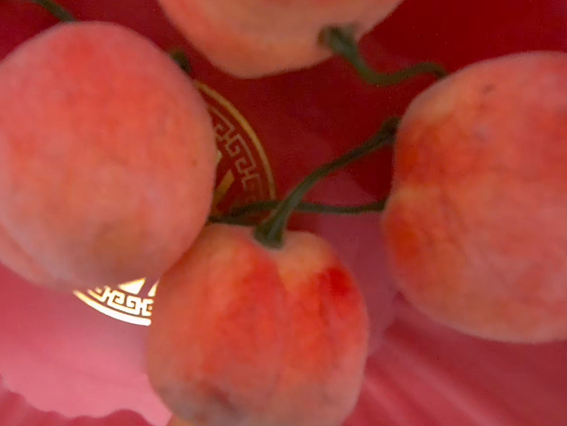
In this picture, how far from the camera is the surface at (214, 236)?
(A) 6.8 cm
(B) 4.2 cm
A
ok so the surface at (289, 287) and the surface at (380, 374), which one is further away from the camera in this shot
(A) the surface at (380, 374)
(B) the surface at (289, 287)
A
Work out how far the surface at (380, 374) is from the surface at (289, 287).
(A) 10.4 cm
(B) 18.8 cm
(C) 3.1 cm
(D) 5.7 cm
D
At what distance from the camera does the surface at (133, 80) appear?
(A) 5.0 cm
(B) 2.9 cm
A
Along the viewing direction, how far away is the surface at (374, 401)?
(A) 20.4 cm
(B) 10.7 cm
B
